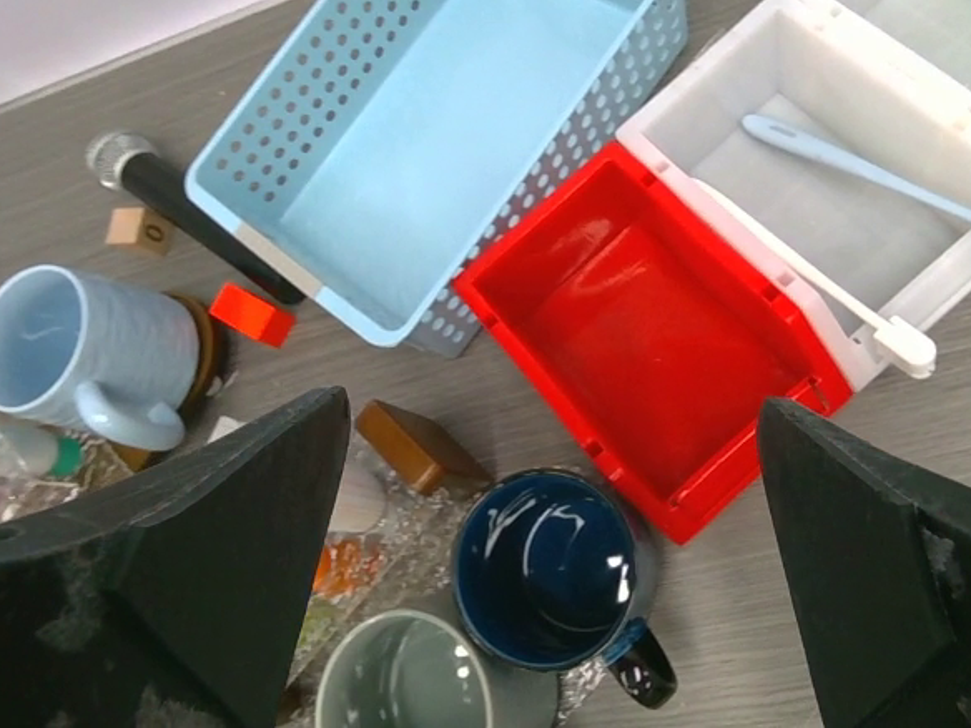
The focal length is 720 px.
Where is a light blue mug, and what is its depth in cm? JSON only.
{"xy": [83, 344], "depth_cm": 41.1}
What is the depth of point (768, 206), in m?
0.433
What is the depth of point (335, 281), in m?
0.466
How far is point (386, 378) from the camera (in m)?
0.477
